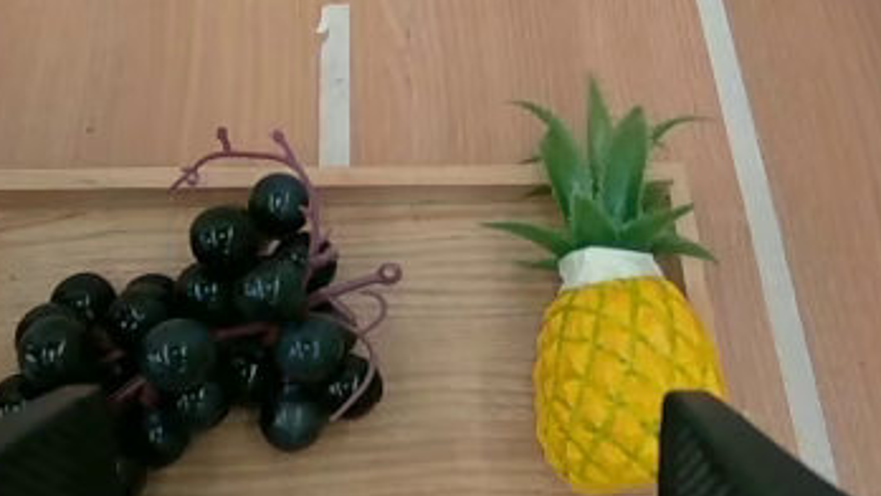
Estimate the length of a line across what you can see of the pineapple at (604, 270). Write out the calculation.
Actual size ≈ 10.5 cm
Endpoints: (585, 152), (640, 484)
Size in pixels = √((640 - 585)² + (484 - 152)²) = 337 px
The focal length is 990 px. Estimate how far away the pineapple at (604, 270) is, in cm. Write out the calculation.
Distance = focal length × actual size / size in pixels = 990 × 10.5 / 337 = 30.8 cm
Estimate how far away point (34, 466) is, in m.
0.10
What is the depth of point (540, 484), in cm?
31.7
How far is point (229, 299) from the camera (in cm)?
30.0
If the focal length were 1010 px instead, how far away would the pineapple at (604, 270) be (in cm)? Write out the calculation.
Distance = focal length × actual size / size in pixels = 1010 × 10.5 / 337 = 31.5 cm
